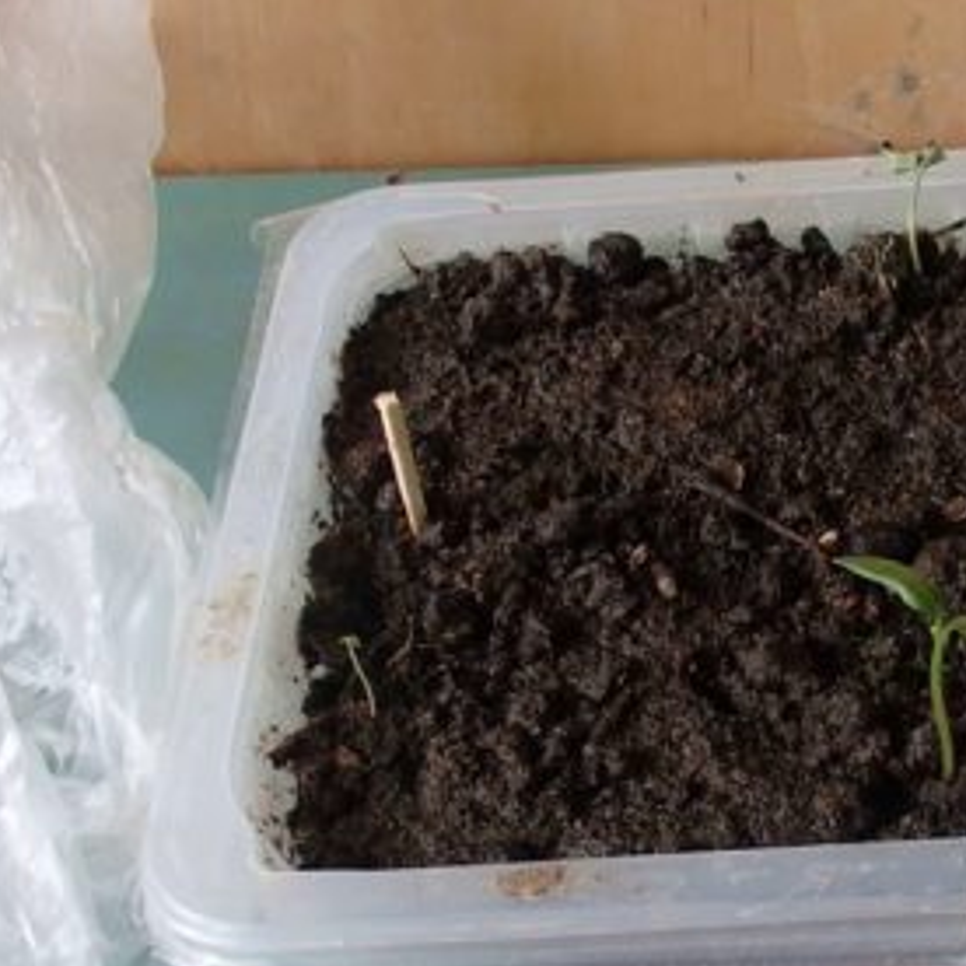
**What's the camera's distance to the small green sprout seen at [936, 631]?**
roughly 37.8 cm

